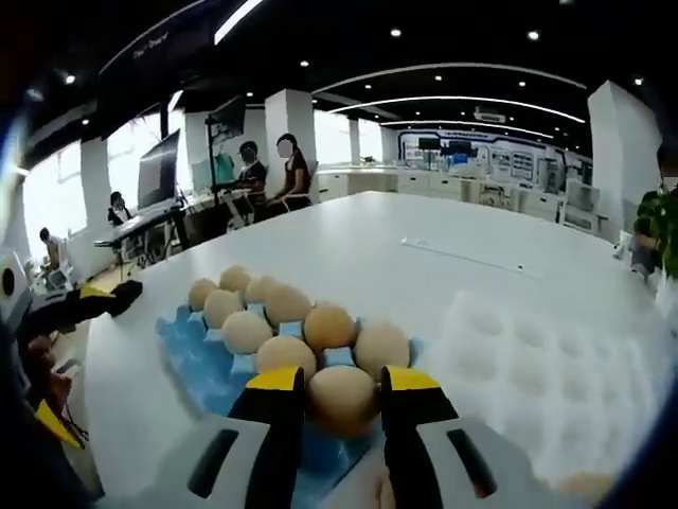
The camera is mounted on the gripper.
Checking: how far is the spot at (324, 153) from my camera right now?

568.6cm

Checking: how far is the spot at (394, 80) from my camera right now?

344.8cm

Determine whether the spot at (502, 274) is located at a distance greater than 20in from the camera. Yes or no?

no

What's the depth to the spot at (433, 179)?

237.8cm

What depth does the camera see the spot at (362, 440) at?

9.8cm

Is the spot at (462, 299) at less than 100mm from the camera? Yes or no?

no

